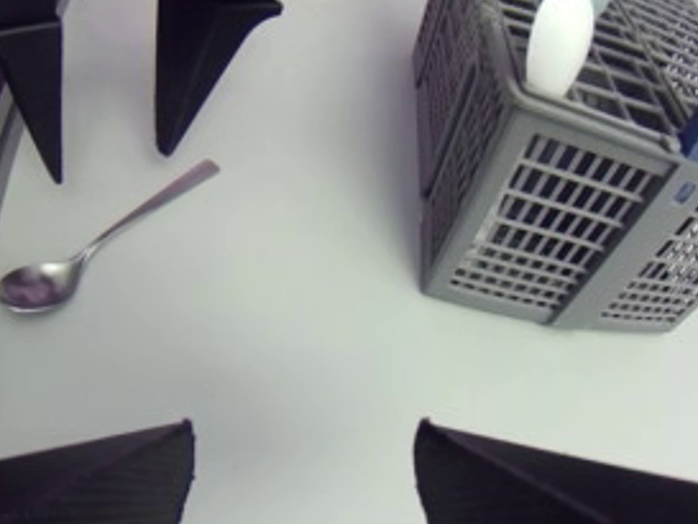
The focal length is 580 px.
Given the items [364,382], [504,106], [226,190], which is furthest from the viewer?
[226,190]

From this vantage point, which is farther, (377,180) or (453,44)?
(377,180)

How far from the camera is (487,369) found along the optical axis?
0.827 feet

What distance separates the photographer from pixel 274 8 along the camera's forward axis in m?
0.22

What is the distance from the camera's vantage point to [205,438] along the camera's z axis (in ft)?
0.69

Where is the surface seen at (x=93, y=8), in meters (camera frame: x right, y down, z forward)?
(-0.187, -0.191, 0.374)

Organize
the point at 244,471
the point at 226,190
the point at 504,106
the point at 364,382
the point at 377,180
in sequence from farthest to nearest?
the point at 377,180 > the point at 226,190 > the point at 364,382 > the point at 244,471 > the point at 504,106

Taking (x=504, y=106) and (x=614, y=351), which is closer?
(x=504, y=106)

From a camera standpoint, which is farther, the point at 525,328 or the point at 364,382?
the point at 525,328

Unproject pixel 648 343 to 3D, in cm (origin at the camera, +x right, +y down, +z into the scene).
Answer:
(16.0, 4.2, 27.9)

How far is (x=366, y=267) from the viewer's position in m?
0.27

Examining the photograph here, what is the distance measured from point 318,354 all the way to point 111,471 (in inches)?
6.53

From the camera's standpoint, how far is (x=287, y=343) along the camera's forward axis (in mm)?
243

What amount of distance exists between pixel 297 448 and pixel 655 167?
170 mm

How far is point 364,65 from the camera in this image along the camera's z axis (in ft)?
1.23

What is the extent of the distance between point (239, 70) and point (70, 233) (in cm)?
15.6

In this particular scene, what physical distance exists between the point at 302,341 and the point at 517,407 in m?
0.10

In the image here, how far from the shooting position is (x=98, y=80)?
0.32 m

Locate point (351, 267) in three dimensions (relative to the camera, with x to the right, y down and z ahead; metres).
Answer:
(0.001, 0.002, 0.273)

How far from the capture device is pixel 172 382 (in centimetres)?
22.2

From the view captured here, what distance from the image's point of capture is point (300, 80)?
1.155 ft

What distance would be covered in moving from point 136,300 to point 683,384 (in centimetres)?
27.6

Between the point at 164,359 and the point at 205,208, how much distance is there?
83mm
